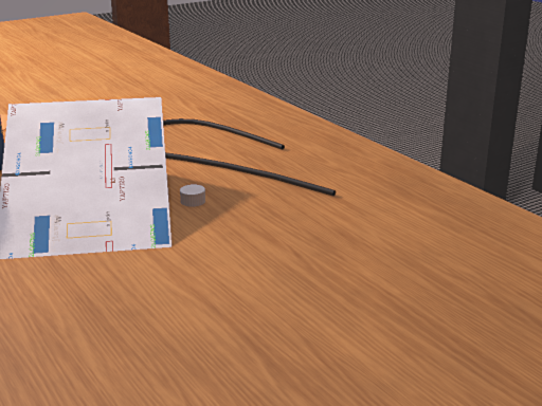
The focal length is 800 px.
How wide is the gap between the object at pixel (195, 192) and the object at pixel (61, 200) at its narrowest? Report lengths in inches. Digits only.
0.4
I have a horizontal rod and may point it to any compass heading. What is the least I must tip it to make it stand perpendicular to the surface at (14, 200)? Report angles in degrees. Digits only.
63
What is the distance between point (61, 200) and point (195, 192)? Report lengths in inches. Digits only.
4.3
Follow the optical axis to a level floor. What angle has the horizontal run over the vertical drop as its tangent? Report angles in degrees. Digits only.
65
